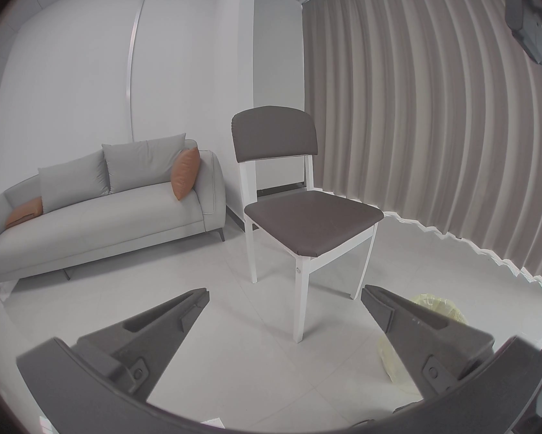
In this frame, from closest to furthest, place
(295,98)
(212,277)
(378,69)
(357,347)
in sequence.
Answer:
(357,347), (212,277), (378,69), (295,98)

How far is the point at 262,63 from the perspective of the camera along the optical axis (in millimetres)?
1487

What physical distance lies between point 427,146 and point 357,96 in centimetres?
85.0

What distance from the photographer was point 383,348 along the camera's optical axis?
43.2cm

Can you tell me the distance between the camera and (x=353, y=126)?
1.490m

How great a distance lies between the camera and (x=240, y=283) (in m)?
0.814

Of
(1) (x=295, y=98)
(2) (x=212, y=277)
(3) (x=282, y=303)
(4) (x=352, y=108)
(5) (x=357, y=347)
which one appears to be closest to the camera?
(5) (x=357, y=347)

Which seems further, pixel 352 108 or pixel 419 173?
pixel 352 108

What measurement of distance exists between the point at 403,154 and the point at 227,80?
159.5 centimetres

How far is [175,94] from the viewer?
4.082ft

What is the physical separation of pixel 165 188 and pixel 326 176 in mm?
1795

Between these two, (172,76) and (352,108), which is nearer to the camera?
(172,76)

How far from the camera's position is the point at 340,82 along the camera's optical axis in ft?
4.641

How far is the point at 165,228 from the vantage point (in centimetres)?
93.7

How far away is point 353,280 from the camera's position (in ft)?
2.567

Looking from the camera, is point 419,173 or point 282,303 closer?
point 282,303

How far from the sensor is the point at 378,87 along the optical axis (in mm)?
1126

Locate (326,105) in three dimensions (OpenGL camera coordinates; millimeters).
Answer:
(666, 1352, -1719)

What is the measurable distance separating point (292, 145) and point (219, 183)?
22.91 inches

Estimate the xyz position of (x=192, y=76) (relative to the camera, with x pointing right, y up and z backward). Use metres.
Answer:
(-0.780, 1.341, -1.220)

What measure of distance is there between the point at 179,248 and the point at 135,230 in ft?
1.071

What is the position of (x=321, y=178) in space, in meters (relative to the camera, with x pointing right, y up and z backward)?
(0.676, 0.512, -2.148)

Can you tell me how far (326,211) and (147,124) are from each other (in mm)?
1761
